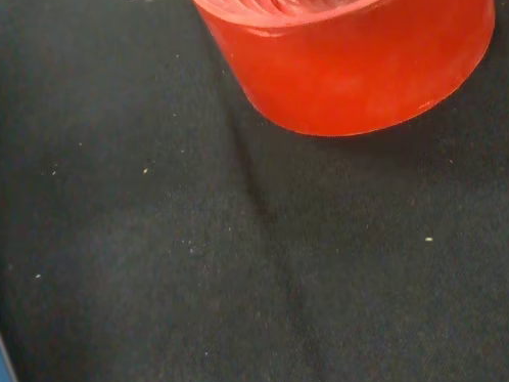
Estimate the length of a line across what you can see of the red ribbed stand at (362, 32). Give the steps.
True size ≈ 8.9 cm
Edges: (212, 32), (492, 32)
Apparent size = 492 - 212 = 280 px
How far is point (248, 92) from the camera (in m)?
0.216
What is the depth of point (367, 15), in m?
0.165
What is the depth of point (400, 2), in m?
0.165
